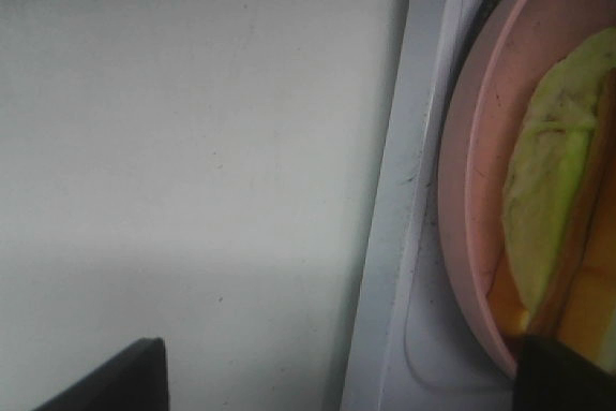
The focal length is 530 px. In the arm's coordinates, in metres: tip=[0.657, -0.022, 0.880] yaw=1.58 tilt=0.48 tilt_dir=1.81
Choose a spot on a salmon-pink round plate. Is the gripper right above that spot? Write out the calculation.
Salmon-pink round plate: pixel (527, 34)
Where the gripper would land: (198, 237)
Error right in the image ~ 0.135 m
Error up in the image ~ 0.086 m
Image right, in the arm's axes = (cos(yaw), sin(yaw)) = (cos(1.58), sin(1.58)) = (-0.009, 1.000)
Image up, in the arm's axes = (-sin(yaw), cos(yaw)) = (-1.000, -0.009)
Move = error right * image right + error up * image up = 0.135 * (-0.009, 1.000) + 0.086 * (-1.000, -0.009) = (-0.087, 0.134) m
Goal = tip + move = (0.657, -0.022) + (-0.087, 0.134) = (0.570, 0.112) m
Length of the move = sqrt((-0.087)**2 + 0.134**2) = 0.160 m
Lined up (within 0.02 m)? 0.160 >= 0.02, so no
